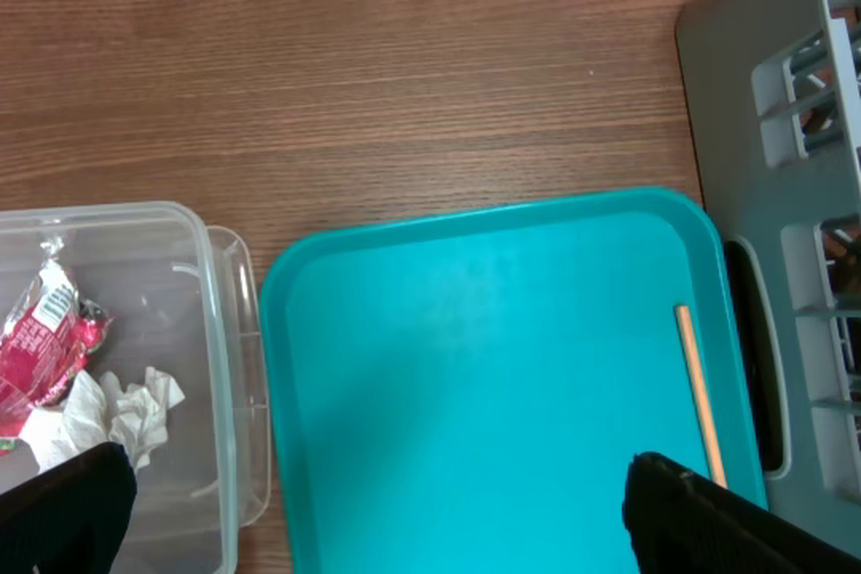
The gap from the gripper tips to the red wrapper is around 28.8cm.
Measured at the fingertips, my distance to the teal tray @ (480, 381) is 25.6cm.
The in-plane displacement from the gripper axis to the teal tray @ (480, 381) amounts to 6.6cm right and 13.3cm down.
